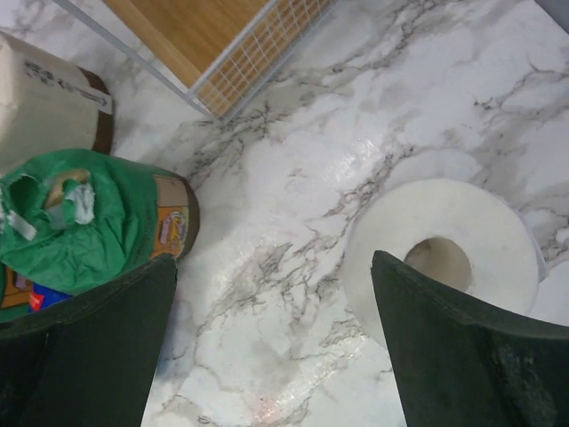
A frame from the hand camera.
How far is the spot at (32, 124) from where the picture was taken? Give it in millimetres. Tell me briefly. Roughly 280 mm.
What's the z-distance of the spot at (138, 378) from the camera? Give it in millimetres. Tell me briefly. 110 mm.
Report the depth value at the spot at (148, 189). Give it in millimetres. Answer in a sentence. I'd say 268 mm.
